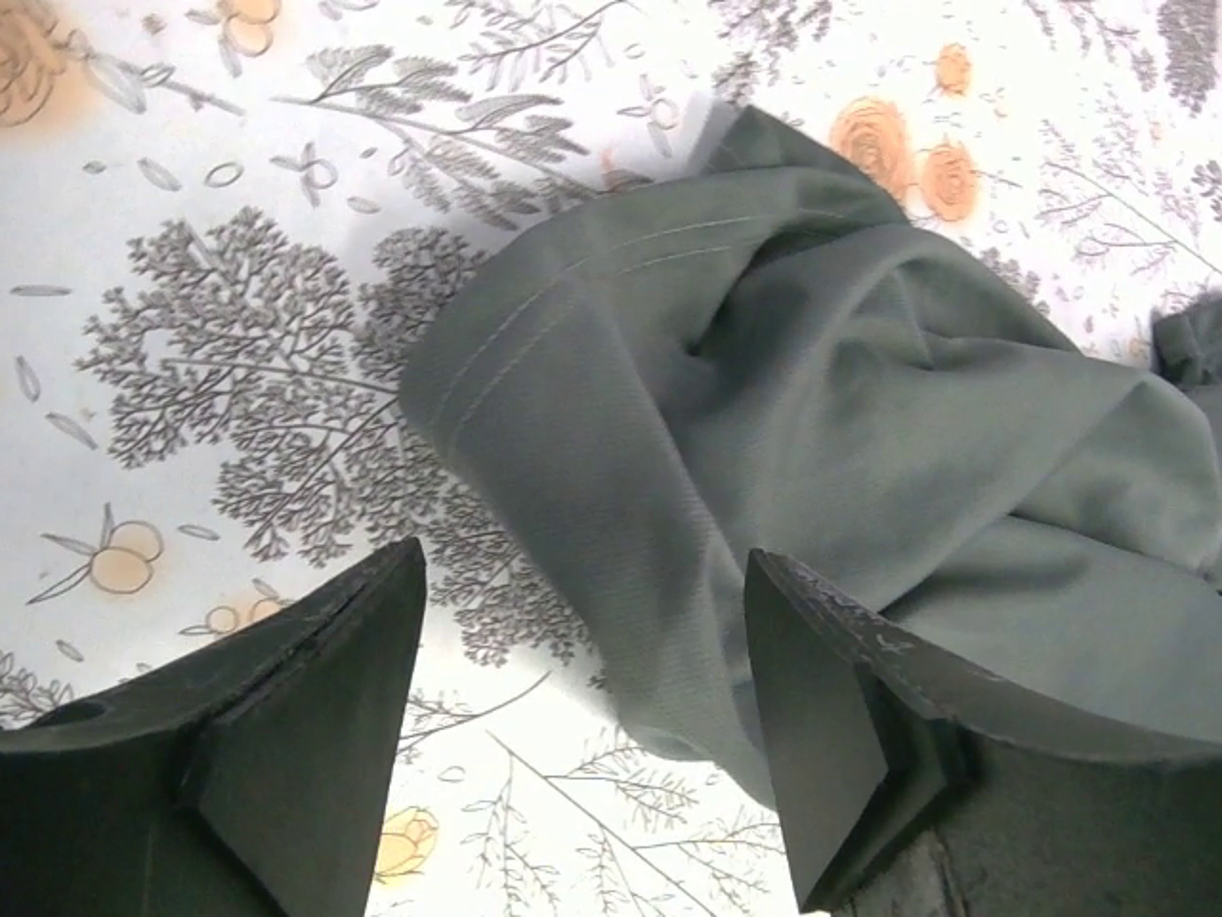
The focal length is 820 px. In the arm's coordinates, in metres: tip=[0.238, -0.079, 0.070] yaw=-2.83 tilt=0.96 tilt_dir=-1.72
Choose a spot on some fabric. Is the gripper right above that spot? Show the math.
Fabric: pixel (736, 371)
Spot straight below the gripper: (454, 533)
Gap right in the image ≈ 0.069 m
Gap up in the image ≈ 0.041 m
Image right, in the arm's axes = (cos(yaw), sin(yaw)) = (cos(-2.83), sin(-2.83)) = (-0.952, -0.307)
Image up, in the arm's axes = (-sin(yaw), cos(yaw)) = (0.307, -0.952)
Move = gap right · image right + gap up · image up = 0.069 · (-0.952, -0.307) + 0.041 · (0.307, -0.952) = (-0.053, -0.060) m
Target = tip + move = (0.238, -0.079) + (-0.053, -0.060) = (0.185, -0.139) m
Distance to move = √((-0.053)² + (-0.060)²) = 0.080 m
Lined up (within 0.02 m)? 0.080 ≥ 0.02, so no
